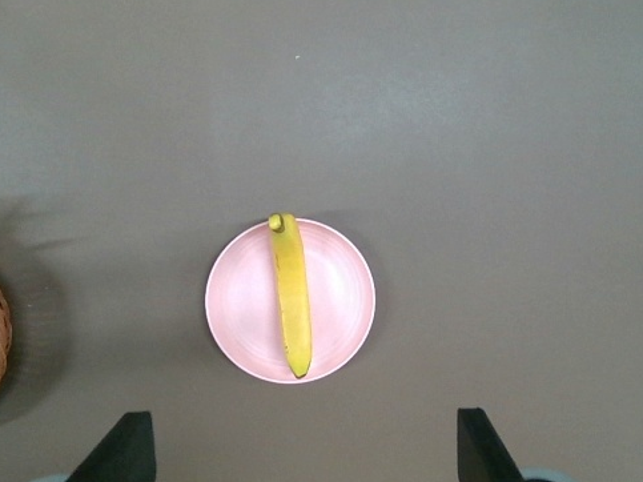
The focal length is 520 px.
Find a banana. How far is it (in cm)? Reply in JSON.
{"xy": [292, 297], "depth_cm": 58.6}
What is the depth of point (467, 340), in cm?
65.2
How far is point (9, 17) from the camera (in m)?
0.57
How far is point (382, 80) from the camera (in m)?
0.61
